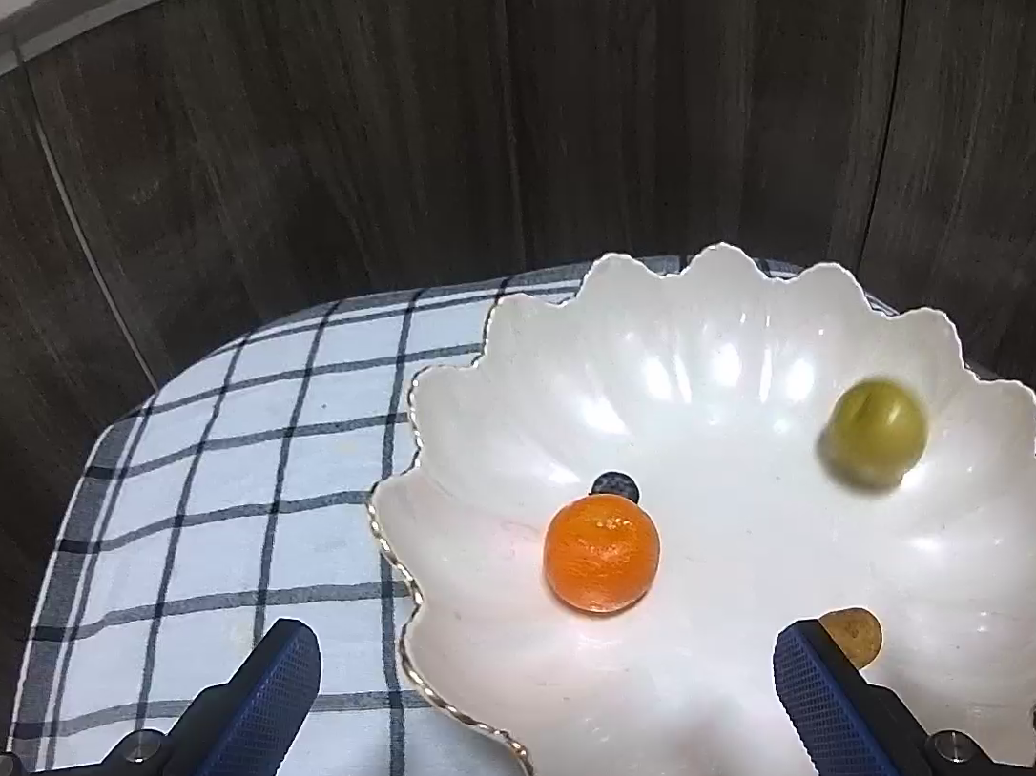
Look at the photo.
Input: If the robot grabbed at the view's centre and missed the blurred green plum, on which side of the blurred green plum did that attempt land, left or right?
Options: right | left
Output: left
Input: As a shutter curtain closes across the frame starting from the right, which is hidden last, the blurred green plum or the orange mandarin seen at 602,555?
Options: the orange mandarin | the blurred green plum
Output: the orange mandarin
